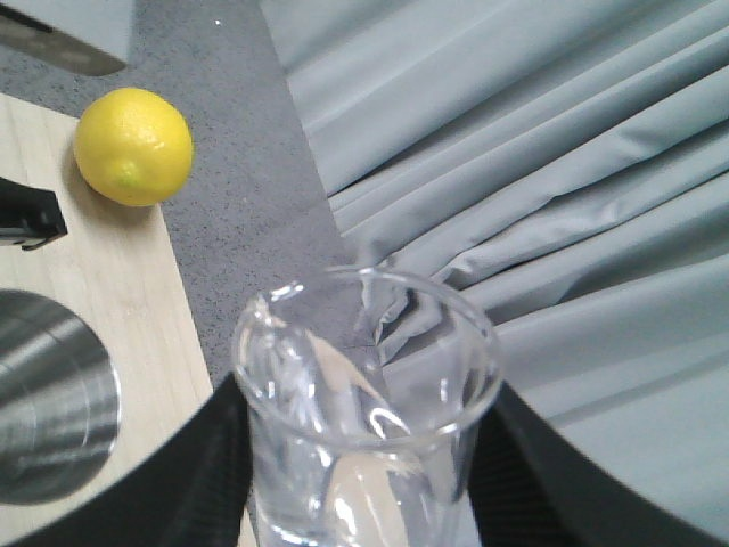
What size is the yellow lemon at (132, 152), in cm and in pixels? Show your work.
Real size: about 6.8 cm
Edge pixels: (109, 199), (160, 97)
Apparent size = sqrt((160 - 109)^2 + (199 - 97)^2) = 114 px
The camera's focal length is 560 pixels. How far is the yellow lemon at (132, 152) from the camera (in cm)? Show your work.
Depth = focal length * real size / apparent size = 560 * 6.8 / 114 = 33.4 cm
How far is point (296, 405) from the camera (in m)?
0.121
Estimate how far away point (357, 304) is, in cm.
11.6
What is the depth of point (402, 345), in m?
0.126
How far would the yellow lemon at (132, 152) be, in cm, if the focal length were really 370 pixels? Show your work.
Depth = focal length * real size / apparent size = 370 * 6.8 / 114 = 22.1 cm
